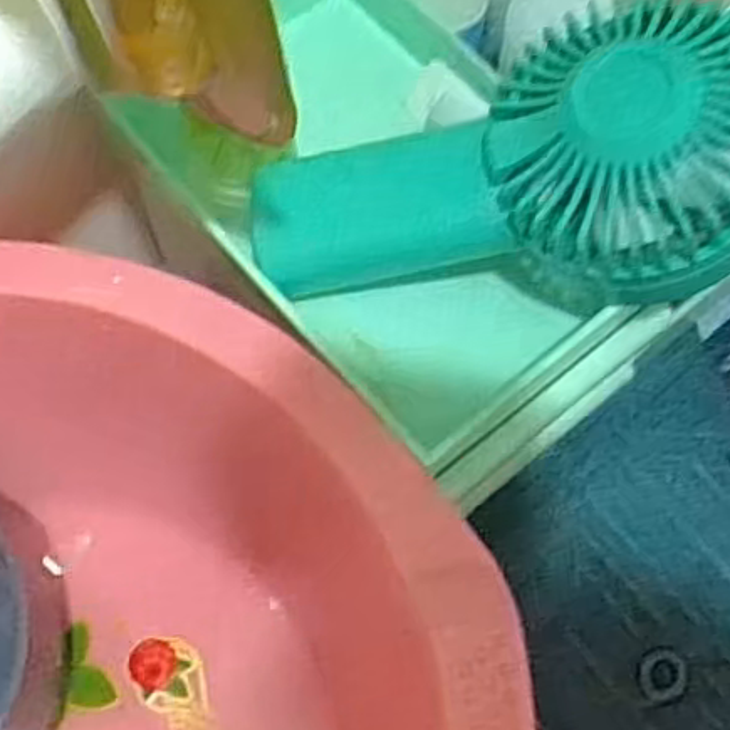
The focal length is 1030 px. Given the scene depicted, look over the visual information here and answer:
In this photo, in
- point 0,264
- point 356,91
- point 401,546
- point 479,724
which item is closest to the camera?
point 479,724

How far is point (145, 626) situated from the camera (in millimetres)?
360

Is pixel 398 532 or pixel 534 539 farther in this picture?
pixel 534 539

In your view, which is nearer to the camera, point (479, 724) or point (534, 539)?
point (479, 724)

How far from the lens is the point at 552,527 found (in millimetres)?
380

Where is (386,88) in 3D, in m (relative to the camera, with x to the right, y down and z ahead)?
(0.007, -0.091, 0.342)

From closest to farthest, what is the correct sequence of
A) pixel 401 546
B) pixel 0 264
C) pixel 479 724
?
pixel 479 724 → pixel 401 546 → pixel 0 264

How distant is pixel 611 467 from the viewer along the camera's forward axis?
1.268 ft

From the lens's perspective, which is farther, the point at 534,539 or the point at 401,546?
the point at 534,539

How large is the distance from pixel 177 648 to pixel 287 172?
17.4cm

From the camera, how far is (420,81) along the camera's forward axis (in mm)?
335

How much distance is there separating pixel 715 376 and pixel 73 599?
255 millimetres

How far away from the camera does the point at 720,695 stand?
13.88 inches

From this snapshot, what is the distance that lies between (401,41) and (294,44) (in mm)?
41

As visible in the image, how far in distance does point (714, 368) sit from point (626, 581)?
9.1 centimetres

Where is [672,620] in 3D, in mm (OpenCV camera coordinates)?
(109, 90, 364)

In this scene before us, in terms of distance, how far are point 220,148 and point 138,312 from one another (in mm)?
63

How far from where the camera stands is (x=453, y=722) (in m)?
0.234

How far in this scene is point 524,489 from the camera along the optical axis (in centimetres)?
38.4

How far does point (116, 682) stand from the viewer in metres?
0.356

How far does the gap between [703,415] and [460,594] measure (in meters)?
0.182

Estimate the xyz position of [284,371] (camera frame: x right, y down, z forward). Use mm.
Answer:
(-22, 2, 279)

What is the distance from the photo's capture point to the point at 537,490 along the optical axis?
384 mm
